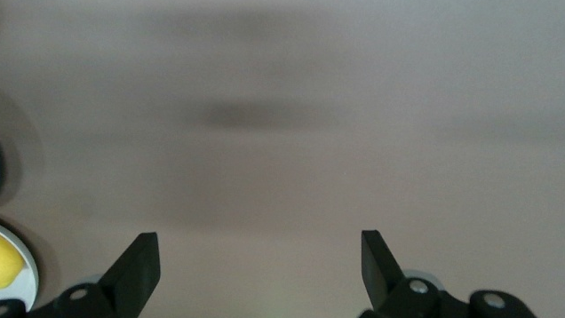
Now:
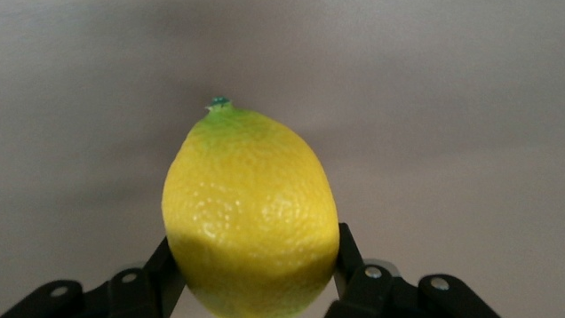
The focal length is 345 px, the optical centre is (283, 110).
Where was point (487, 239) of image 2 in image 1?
[446, 99]
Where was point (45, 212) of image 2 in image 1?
[118, 31]
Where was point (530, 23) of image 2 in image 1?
out of view
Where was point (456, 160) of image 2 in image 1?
[428, 23]
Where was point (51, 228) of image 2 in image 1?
[120, 45]
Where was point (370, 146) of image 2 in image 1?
[364, 2]
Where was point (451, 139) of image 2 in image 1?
[426, 4]
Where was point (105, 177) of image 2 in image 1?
[165, 5]
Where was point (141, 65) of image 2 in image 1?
out of view
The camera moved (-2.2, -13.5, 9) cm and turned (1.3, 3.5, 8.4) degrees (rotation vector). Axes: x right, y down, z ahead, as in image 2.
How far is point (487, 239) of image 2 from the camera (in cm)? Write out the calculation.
In image 1: (446, 99)
Lens distortion: small
Corrected for the turn = (446, 99) rotated by (-1.3, -3.5, -8.4) degrees = (418, 85)
Shift in y = 85 − 239 = -154 px
Pixels from centre = 85 − 110 = -25 px
Depth = (focal length × move down − pixels from centre × move ahead) / shift = (345 × (-13.5) − (-25) × 9) / (-154) = (-4657.5 − (-225)) / (-154) = -4432.5 / (-154) = 28.8 cm
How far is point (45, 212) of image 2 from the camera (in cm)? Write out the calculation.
In image 1: (118, 31)
Lens distortion: small
Corrected for the turn = (118, 31) rotated by (-1.3, -3.5, -8.4) degrees = (82, 64)
Shift in y = 64 − 212 = -148 px
Pixels from centre = 64 − 110 = -46 px
Depth = (focal length × move down − pixels from centre × move ahead) / shift = (345 × (-13.5) − (-46) × 9) / (-148) = (-4657.5 − (-414)) / (-148) = -4243.5 / (-148) = 28.7 cm
